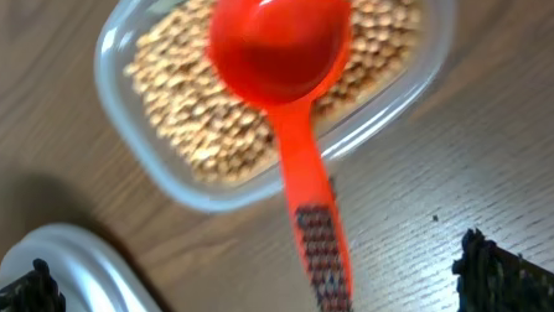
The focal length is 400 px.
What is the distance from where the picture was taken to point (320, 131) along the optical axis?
18.0 cm

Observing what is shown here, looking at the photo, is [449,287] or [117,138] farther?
[117,138]

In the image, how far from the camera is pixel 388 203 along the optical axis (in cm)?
24.6

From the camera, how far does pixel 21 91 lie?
324mm

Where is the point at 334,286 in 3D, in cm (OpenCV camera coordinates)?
(2.4, 5.6, 17.7)

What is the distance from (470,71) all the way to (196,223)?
0.667 ft

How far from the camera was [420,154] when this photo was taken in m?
0.232

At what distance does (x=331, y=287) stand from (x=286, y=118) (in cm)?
7.6

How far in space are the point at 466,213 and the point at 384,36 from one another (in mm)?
117

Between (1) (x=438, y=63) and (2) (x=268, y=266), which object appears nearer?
(1) (x=438, y=63)

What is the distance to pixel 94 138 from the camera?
309mm

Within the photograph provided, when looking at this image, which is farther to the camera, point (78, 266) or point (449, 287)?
point (78, 266)

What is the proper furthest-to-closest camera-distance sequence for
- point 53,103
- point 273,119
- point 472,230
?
point 53,103, point 472,230, point 273,119

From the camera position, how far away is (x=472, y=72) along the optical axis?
0.697 ft

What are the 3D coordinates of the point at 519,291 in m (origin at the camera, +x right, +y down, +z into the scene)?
(0.043, 0.024, 0.075)

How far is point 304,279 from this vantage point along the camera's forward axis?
279 millimetres

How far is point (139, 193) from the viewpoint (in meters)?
0.309

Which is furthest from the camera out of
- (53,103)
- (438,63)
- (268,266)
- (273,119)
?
(53,103)

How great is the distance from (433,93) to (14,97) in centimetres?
33.0

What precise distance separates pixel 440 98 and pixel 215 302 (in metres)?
0.218

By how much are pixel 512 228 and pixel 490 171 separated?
0.111 feet

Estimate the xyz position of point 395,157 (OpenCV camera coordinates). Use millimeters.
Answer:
(68, 1, 237)

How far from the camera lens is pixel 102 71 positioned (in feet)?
0.653
